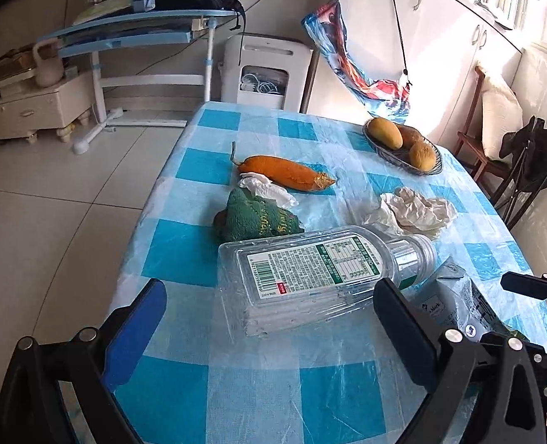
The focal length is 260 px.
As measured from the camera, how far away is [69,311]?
1.584 ft

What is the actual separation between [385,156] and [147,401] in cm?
38.0

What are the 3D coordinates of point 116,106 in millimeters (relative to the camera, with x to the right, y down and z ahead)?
(-922, -669, 1189)

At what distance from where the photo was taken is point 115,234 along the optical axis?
682 millimetres

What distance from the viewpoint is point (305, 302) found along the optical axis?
130 mm

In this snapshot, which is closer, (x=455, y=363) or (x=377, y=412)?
(x=455, y=363)

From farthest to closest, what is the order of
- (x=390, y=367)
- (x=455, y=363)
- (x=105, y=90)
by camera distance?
(x=105, y=90)
(x=390, y=367)
(x=455, y=363)

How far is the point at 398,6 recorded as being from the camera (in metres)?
0.68

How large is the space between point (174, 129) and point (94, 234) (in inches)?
27.42

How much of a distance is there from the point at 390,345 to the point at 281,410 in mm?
91

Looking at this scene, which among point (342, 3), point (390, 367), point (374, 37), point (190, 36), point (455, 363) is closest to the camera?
point (455, 363)

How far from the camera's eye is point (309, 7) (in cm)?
88.7

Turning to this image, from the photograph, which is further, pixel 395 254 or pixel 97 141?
pixel 97 141

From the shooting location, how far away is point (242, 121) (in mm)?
343

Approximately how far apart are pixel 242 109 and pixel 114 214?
2.014 feet

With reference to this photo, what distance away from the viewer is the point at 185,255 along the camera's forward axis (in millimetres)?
185

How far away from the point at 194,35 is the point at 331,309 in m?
0.93

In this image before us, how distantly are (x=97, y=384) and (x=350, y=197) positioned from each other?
0.27 meters

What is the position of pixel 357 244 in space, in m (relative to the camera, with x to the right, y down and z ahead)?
(0.051, 0.014, 0.150)

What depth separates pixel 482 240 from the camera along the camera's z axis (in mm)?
258

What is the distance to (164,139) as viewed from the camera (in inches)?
42.10

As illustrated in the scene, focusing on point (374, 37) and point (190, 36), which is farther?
point (374, 37)

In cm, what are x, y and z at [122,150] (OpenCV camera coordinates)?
(-67.3, -31.2, 96.9)
